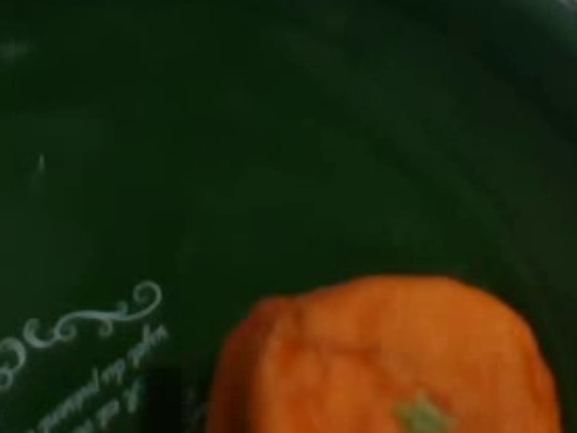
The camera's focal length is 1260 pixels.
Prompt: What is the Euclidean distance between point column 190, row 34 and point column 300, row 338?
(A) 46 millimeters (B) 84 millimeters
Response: (B) 84 millimeters

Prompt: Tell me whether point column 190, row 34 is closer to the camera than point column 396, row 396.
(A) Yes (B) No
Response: (B) No

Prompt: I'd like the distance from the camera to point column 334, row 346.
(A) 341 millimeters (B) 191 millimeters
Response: (B) 191 millimeters

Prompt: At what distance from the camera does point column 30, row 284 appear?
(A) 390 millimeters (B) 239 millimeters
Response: (B) 239 millimeters

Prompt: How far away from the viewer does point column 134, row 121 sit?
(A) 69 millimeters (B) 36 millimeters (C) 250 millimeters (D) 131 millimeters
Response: (C) 250 millimeters

